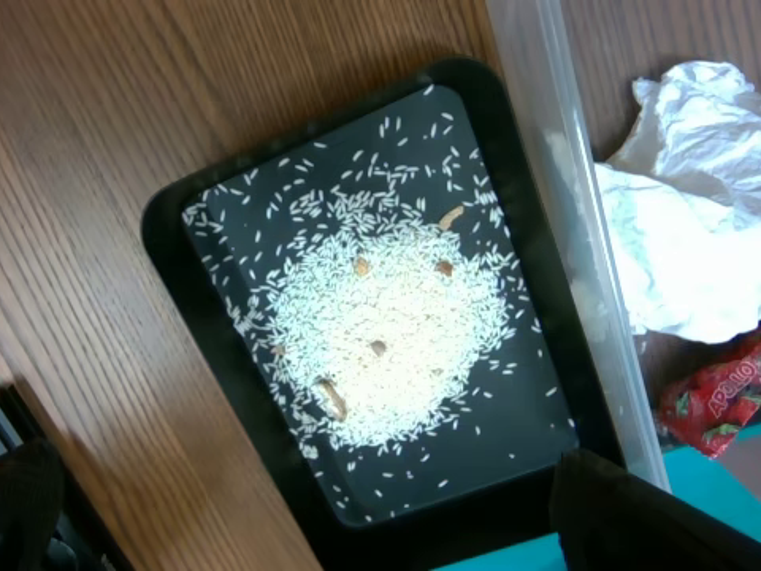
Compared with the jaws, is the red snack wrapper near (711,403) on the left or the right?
Easy: right.
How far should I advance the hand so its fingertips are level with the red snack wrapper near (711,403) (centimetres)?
Roughly 15.2 centimetres.
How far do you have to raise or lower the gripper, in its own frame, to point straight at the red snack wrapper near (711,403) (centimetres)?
It's 11.1 centimetres down in the gripper's frame.
